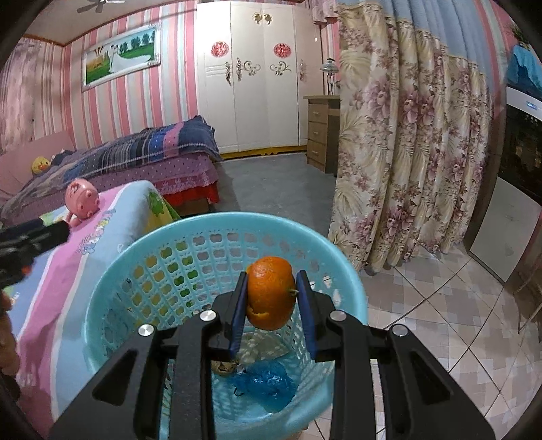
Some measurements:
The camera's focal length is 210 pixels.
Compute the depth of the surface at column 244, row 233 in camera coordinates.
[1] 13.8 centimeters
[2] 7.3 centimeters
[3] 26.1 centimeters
3

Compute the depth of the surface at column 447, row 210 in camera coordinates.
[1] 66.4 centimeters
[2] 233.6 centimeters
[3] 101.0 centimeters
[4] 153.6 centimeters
1

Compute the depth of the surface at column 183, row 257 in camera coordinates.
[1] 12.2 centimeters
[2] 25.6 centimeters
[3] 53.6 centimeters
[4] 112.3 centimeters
2

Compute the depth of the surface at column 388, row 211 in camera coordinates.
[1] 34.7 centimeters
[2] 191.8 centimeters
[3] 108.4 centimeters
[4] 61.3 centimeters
4

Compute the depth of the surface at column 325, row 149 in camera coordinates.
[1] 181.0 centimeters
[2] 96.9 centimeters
1

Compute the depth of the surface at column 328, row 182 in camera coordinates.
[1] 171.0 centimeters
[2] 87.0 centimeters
1

